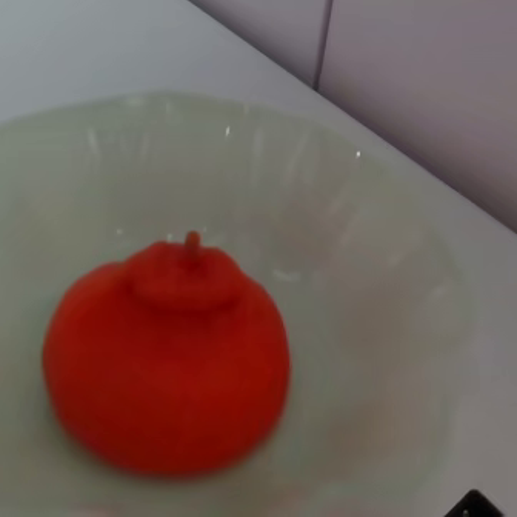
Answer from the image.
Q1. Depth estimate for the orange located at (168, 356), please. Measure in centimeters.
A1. approx. 31.1cm

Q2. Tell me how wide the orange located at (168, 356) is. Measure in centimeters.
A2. approx. 8.2cm

